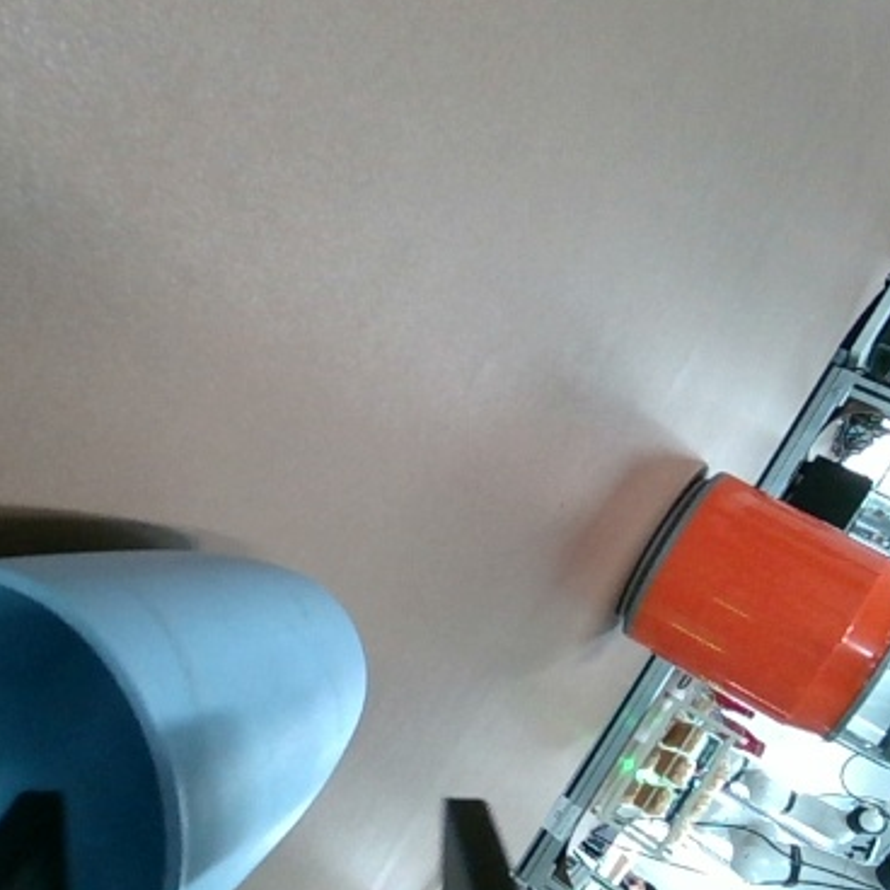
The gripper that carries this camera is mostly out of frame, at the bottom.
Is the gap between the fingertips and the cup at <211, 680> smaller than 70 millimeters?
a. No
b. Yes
b
